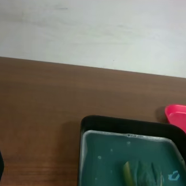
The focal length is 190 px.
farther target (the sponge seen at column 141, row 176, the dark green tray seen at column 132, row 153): dark green tray
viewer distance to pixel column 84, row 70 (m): 0.60
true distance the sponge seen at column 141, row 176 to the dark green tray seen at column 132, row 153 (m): 0.06
